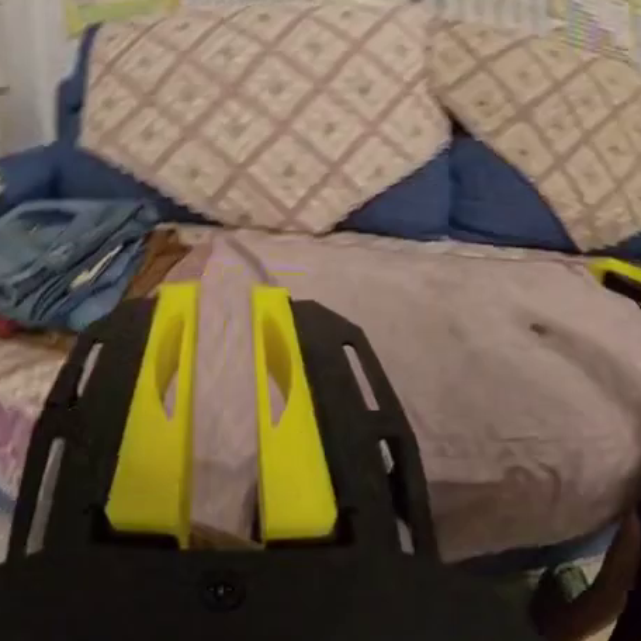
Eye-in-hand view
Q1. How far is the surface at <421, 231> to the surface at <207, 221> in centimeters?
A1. Around 71.0 cm

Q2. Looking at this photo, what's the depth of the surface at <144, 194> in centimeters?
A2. Around 114.1 cm

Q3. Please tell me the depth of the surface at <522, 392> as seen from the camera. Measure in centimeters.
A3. Around 71.7 cm

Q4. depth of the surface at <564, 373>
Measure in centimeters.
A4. Around 75.5 cm

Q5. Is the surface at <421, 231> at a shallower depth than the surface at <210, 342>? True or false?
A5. False

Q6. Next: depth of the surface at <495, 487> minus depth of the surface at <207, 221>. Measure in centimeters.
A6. Around -64.3 cm

